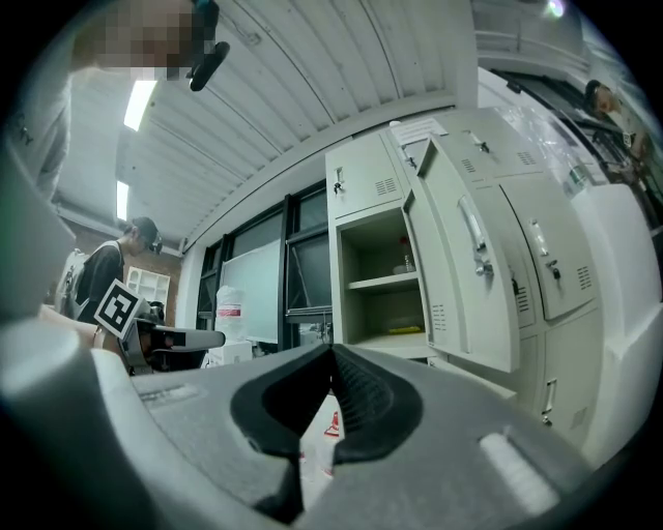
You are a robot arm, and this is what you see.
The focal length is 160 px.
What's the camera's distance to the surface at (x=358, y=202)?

Maybe 55.3cm.

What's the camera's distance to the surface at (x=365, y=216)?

Maybe 52.8cm.

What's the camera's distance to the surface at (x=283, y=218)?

Maybe 184.5cm.

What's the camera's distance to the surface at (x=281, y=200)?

Maybe 207.2cm.

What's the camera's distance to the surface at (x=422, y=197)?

Maybe 33.2cm.

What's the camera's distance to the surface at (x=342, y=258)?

Maybe 56.3cm.

